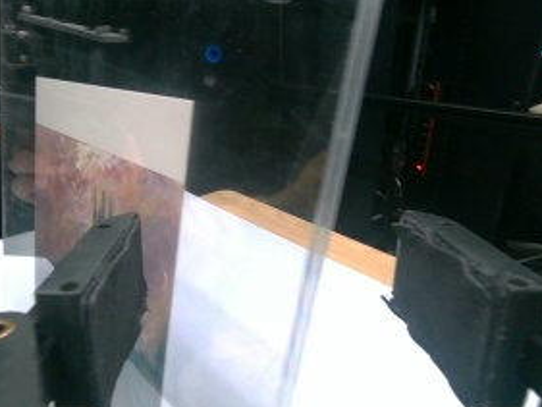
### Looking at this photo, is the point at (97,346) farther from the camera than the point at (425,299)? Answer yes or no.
no

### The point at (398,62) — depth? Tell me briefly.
Roughly 197.8cm.

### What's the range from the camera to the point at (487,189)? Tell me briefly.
Roughly 176.2cm.

